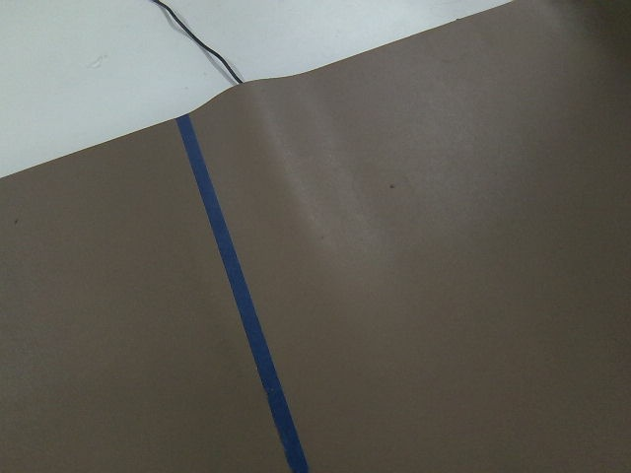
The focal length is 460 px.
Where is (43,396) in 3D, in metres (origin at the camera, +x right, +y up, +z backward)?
(-0.166, -0.096, -0.278)

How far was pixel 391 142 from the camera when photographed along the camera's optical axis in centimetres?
32.9

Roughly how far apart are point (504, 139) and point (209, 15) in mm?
375

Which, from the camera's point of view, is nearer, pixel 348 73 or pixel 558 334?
pixel 558 334

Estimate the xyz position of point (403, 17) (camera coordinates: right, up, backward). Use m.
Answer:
(0.097, 0.246, -0.507)

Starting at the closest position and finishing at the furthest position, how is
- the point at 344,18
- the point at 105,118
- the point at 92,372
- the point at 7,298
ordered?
the point at 92,372 → the point at 7,298 → the point at 105,118 → the point at 344,18

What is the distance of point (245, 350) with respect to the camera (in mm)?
281

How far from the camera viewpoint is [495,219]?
0.993ft

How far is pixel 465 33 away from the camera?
1.186 feet

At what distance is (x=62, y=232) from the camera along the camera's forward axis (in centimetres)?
31.8

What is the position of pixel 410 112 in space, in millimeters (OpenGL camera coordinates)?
(70, 93, -337)

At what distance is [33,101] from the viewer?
0.491 m

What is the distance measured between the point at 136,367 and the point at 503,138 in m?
0.289

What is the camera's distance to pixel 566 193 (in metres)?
0.306

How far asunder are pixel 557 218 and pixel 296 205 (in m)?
0.173

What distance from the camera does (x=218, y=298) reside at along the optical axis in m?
0.294

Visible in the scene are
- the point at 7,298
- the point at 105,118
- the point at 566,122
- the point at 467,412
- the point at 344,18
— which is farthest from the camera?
the point at 344,18

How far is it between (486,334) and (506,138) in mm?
142

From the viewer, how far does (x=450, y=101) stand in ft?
1.113

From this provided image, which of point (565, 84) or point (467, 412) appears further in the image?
point (565, 84)

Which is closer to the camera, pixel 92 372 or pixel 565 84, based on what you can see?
pixel 92 372

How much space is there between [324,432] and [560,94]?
288 mm

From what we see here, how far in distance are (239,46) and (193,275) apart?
12.33 inches
